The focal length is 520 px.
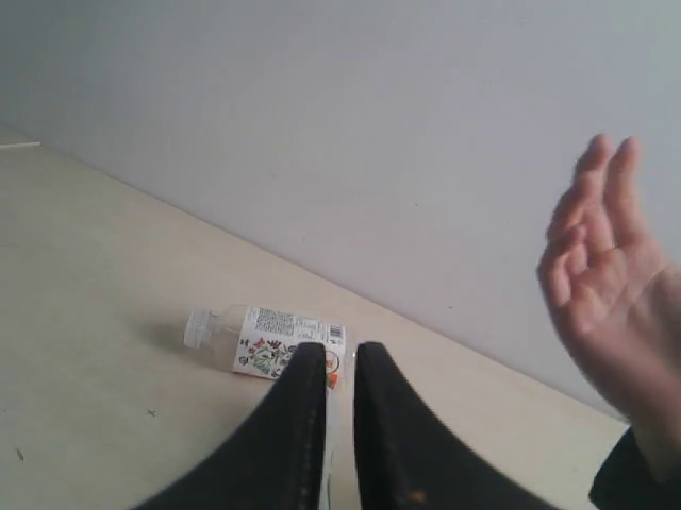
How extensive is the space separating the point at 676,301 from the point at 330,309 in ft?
1.653

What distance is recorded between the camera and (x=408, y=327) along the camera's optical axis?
0.736m

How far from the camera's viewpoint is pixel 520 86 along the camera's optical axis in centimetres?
61.6

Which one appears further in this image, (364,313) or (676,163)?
(364,313)

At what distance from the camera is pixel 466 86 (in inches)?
25.36

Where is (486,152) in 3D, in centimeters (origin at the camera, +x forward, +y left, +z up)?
(65.3, -18.4, 10.1)

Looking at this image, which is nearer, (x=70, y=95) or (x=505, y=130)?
(x=505, y=130)

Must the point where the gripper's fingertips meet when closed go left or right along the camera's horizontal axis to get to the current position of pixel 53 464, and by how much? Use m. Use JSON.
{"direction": "left", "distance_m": 0.219}

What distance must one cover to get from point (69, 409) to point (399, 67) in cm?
52.8

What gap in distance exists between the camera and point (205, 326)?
1.813ft

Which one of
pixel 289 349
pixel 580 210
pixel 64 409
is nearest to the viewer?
pixel 580 210

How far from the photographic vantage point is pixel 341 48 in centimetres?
70.7

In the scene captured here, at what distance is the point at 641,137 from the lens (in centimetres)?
57.3

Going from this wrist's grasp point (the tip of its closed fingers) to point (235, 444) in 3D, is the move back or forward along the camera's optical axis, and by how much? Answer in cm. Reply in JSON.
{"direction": "back", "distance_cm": 4.4}

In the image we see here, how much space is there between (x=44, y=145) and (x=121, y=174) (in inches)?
8.17

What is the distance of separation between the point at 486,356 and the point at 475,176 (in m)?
0.249

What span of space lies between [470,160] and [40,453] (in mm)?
541

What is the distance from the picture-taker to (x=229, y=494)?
63mm

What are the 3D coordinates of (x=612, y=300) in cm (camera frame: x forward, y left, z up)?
(27.7, -14.3, -3.5)

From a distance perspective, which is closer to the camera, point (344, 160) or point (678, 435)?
point (678, 435)

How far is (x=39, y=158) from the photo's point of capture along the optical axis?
96.8 centimetres

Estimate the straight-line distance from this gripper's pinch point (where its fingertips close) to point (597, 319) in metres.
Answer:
0.206

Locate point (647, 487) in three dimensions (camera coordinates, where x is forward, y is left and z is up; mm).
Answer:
(275, -160, -132)

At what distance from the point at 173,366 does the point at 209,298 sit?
0.145m

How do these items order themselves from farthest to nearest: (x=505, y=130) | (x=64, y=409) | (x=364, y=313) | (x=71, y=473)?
1. (x=364, y=313)
2. (x=505, y=130)
3. (x=64, y=409)
4. (x=71, y=473)

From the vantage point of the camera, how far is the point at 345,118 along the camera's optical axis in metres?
0.731

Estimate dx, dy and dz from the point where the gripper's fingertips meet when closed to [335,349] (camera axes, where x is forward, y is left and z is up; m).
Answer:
(0.423, 0.003, -0.088)
